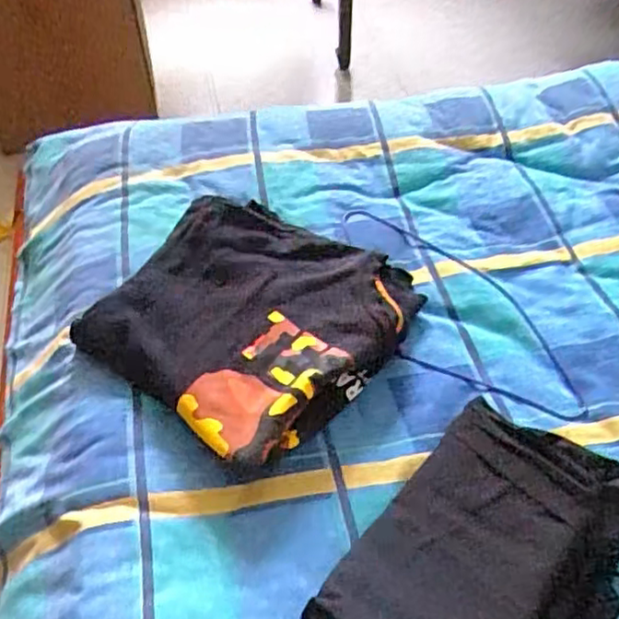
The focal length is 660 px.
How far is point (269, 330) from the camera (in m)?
0.70
